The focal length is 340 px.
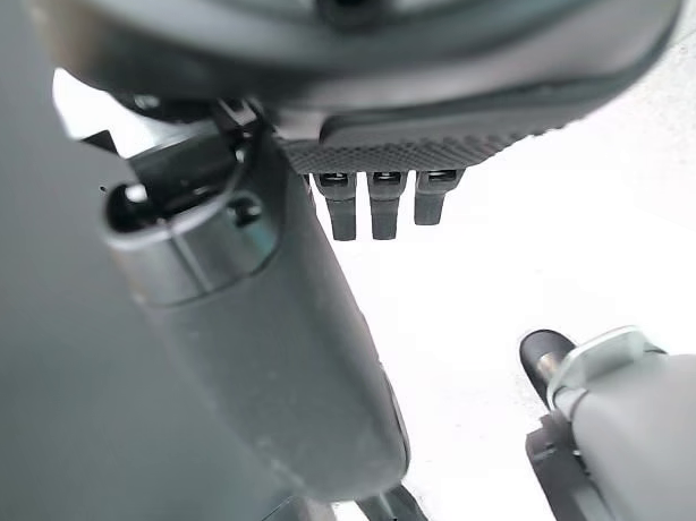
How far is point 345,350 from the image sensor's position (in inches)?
2.51

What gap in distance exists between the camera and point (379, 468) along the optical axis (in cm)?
7.4

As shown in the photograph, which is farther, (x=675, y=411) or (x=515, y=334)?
(x=515, y=334)

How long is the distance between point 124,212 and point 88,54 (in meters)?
0.021

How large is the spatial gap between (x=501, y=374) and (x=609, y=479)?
34.4 centimetres

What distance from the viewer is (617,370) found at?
0.655 feet

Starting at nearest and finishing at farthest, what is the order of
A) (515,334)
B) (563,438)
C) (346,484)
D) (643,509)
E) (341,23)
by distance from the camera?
(341,23) → (346,484) → (643,509) → (563,438) → (515,334)

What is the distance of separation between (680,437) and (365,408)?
6.15 inches

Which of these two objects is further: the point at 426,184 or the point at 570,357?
the point at 570,357

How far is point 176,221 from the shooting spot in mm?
47

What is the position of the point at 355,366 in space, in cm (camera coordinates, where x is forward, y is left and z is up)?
(6.6, -0.1, -2.1)

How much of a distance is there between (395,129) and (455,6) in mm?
20

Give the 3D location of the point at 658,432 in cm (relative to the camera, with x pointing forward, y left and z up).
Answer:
(14.4, -13.2, -7.3)

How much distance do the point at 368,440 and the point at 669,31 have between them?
0.276ft

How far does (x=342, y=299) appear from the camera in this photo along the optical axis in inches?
2.55

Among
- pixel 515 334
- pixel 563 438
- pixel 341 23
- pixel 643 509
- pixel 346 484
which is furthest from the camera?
pixel 515 334

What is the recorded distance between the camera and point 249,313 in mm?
53

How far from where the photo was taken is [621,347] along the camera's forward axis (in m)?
0.205

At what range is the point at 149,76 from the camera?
0.151 feet

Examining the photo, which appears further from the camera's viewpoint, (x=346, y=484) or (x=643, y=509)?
(x=643, y=509)

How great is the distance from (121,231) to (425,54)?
0.049 m

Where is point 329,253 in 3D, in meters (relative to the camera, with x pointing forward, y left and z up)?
(0.065, 0.004, 0.001)

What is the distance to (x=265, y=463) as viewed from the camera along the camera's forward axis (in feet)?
0.218
